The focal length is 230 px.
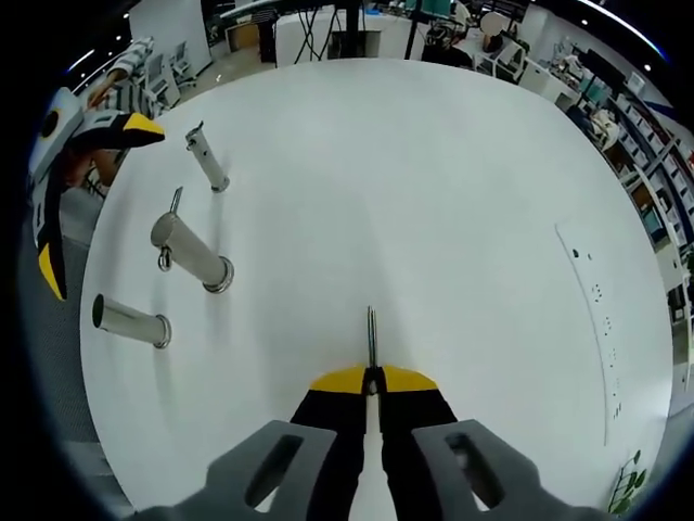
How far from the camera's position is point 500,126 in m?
0.247

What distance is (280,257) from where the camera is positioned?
0.148 m

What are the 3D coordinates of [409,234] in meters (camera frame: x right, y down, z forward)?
(0.035, -0.022, 0.160)

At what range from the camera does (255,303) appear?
0.135 metres

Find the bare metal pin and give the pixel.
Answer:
[130,321]

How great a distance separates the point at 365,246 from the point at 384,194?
0.160 ft

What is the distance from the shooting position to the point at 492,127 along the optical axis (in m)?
0.242

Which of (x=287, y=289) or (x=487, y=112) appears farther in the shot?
(x=487, y=112)

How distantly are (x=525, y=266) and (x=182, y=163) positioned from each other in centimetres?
36.5

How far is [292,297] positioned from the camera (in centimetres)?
13.8

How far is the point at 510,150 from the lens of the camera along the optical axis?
0.729ft

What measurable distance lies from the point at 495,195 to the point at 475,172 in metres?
0.032

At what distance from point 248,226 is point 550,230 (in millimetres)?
280

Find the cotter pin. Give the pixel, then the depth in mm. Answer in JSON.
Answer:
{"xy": [370, 338], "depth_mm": 130}

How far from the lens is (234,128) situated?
209 mm

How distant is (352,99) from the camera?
0.237 meters

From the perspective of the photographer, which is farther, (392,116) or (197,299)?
(392,116)

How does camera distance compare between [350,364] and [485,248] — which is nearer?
[350,364]

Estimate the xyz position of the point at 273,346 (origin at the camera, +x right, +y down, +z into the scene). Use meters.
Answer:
(-0.052, 0.049, 0.125)
